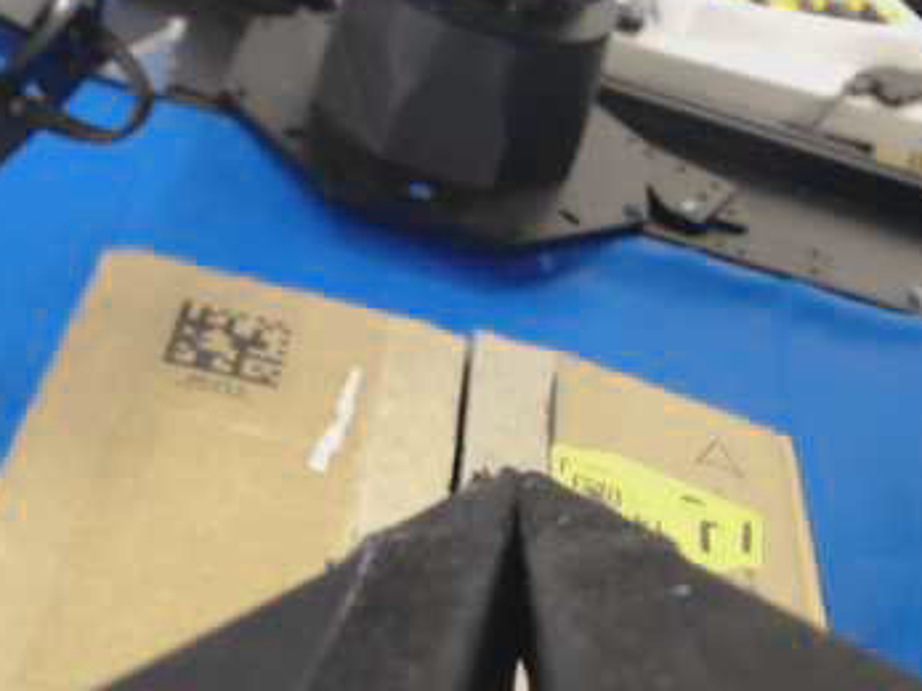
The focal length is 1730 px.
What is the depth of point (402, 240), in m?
0.748
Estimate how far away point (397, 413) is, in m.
0.447
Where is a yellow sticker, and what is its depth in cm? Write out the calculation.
Position in the image: (724, 535)
Opposite edges: (552, 464), (765, 554)
Apparent span = √((765 - 552)² + (554 - 464)²) = 231 px
True span ≈ 6.2 cm
Depth = focal length × true span / apparent span = 1730 × 6.2 / 231 = 46.4 cm
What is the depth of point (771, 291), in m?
0.817
